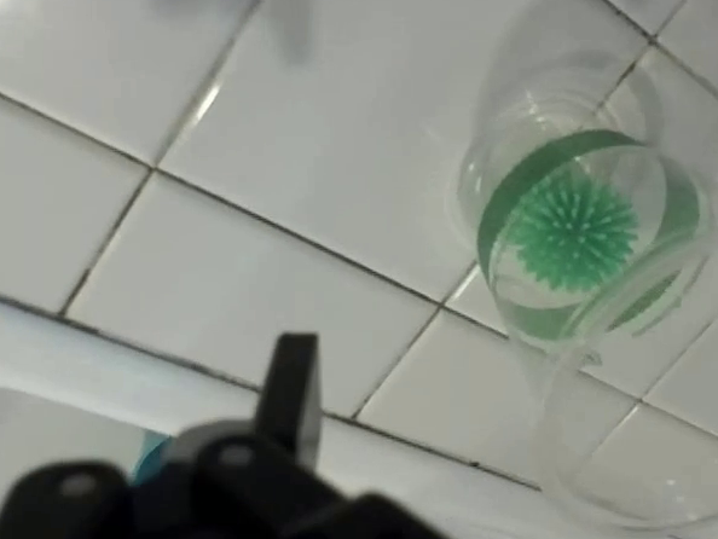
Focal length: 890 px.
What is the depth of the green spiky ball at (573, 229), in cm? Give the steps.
Physical size ~ 3.9 cm
Endpoints: (545, 283), (598, 183)
Apparent size = sqrt((598 - 545)**2 + (283 - 183)**2) = 113 px
Depth = focal length * physical size / apparent size = 890 * 3.9 / 113 = 30.7 cm
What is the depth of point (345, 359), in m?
0.310
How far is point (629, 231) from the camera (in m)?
0.313
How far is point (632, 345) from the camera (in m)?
0.348
